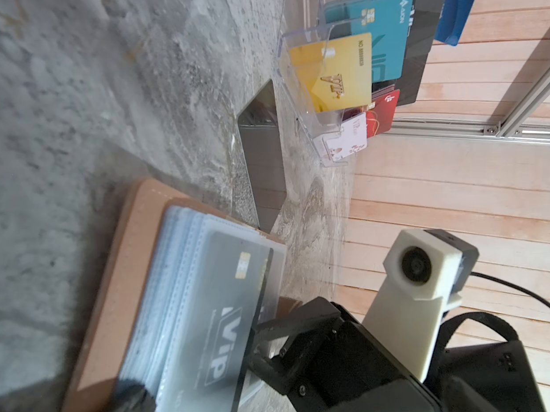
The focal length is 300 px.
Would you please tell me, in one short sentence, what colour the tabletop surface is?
The tabletop surface is grey.

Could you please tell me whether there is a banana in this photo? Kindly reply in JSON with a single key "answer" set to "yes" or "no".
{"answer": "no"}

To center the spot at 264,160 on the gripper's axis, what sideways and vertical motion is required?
left by 0.6 inches, up by 1.5 inches

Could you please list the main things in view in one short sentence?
In view are a card album, a clear holder with several cards, a black gripper, a camera on a white mount, and a marbled surface.

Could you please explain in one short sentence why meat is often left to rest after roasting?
Resting lets the juices settle back through the meat, so it stays moist when sliced.

